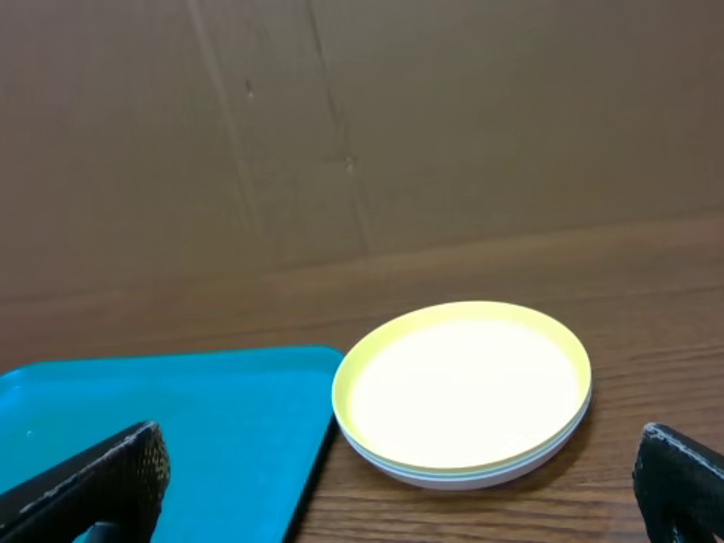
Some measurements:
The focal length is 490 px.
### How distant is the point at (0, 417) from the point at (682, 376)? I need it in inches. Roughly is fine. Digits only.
24

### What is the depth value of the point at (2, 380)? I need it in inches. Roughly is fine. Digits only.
21

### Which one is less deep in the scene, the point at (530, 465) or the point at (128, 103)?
point at (530, 465)

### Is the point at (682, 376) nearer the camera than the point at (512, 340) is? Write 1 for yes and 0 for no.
1

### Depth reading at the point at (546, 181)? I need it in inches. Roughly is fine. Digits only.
22

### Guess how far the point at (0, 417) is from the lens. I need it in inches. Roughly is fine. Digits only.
20

